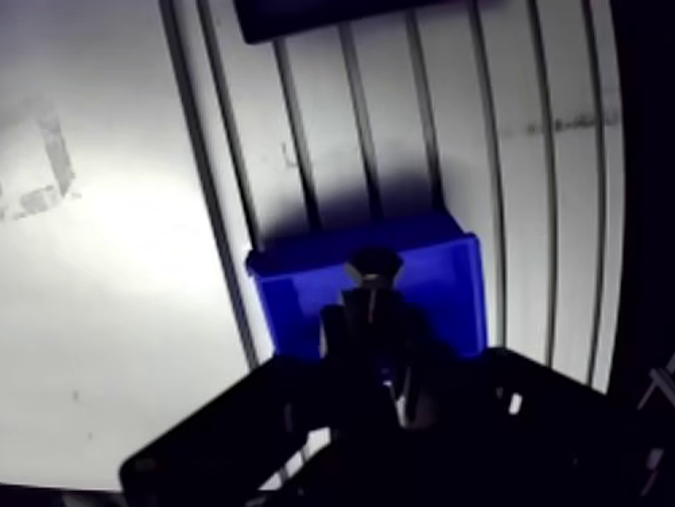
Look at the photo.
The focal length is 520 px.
Q1. The blue bin near column 452, row 297 — depth in m?
A1. Approximately 0.432 m.

Q2. Range to pixel column 284, row 314 in m?
A2. Approximately 0.419 m.

Q3. What's the distance from my viewpoint to pixel column 439, row 298 in m?
A3. Approximately 0.432 m.

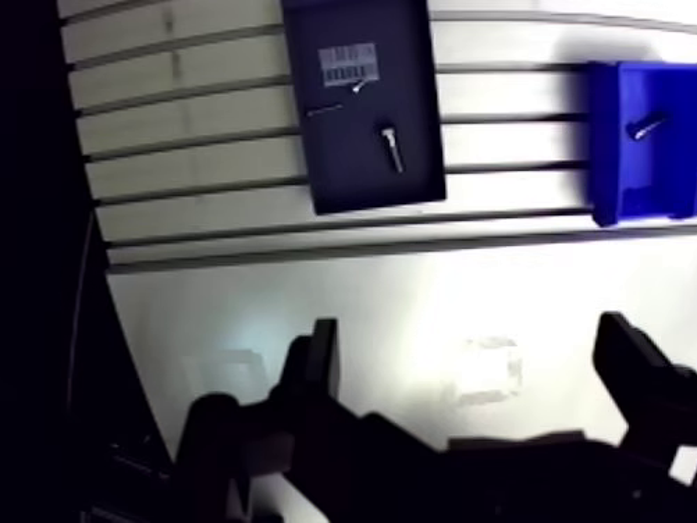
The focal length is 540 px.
Q4. The white label near column 349, row 61 — depth in m?
A4. Approximately 0.463 m.

Q5. Range to pixel column 391, row 416 in m?
A5. Approximately 0.625 m.

Q6. What's the distance from my viewpoint to pixel column 689, row 455 in m?
A6. Approximately 0.659 m.

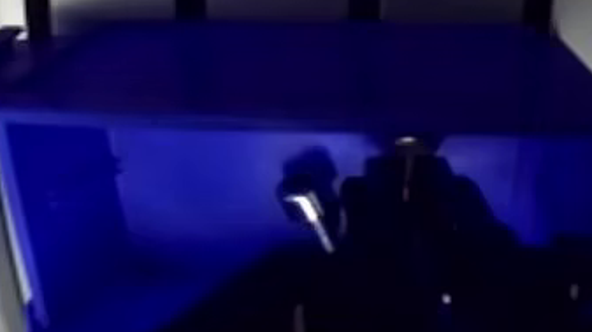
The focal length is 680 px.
Q7. Pixel column 564, row 181 — depth in m?
A7. Approximately 0.168 m.

Q8. Range to the blue bin near column 299, row 71 in m?
A8. Approximately 0.149 m.

Q9. What's the distance from my viewpoint to the small shiny bolt near column 308, row 215 in m?
A9. Approximately 0.204 m.

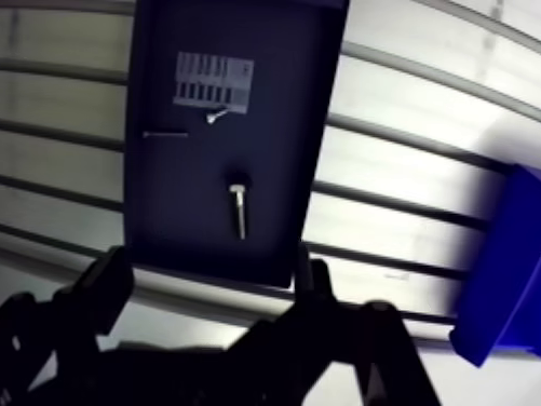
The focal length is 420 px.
Q10. The bin near column 504, row 275 — depth in m?
A10. Approximately 0.269 m.

Q11. Range to pixel column 16, row 18 in m?
A11. Approximately 0.248 m.

Q12. What's the distance from my viewpoint to pixel column 531, row 341 in m?
A12. Approximately 0.317 m.

